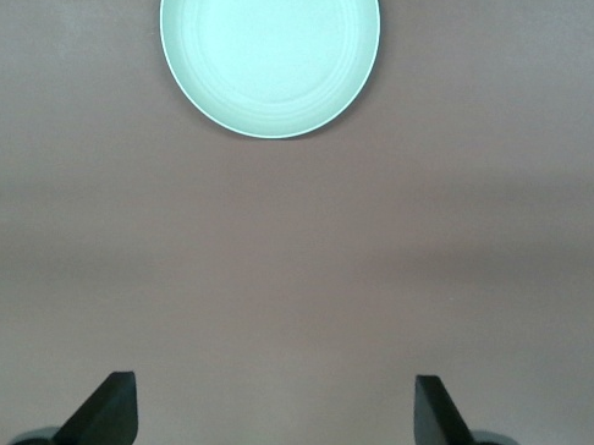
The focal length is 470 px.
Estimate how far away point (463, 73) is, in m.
0.518
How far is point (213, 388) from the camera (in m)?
0.624
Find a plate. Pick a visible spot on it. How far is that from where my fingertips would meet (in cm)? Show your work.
Where the fingertips would meet: pixel (280, 385), depth ≈ 16.4 cm
Plate: pixel (271, 22), depth ≈ 50.5 cm
Ahead = object depth - fingertip depth = 50.5 - 16.4 = 34.1 cm
Right of the fingertips ≈ -3.1 cm
Down from the fingertips ≈ -26.4 cm
Straight-line distance = sqrt(ahead^2 + right^2 + down^2) = sqrt(34.1^2 + (-3.1)^2 + (-26.4)^2) = 43.2 cm
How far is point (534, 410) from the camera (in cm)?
62.2
